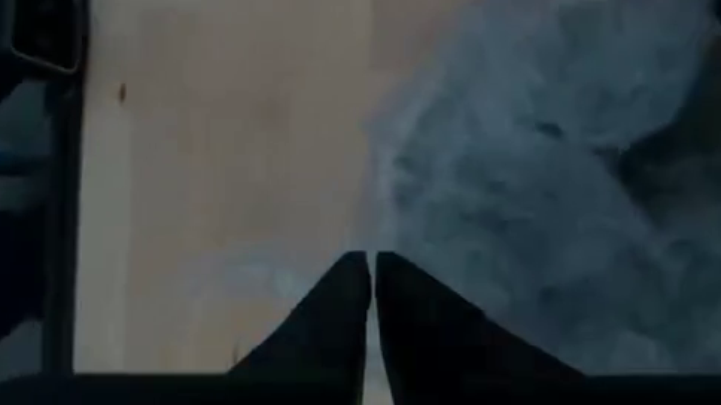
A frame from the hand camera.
pixel (115, 72) z distance from camera: 256 millimeters.
depth reading for pixel (176, 160): 251 millimeters.
pixel (694, 155) camera depth: 237 millimeters.
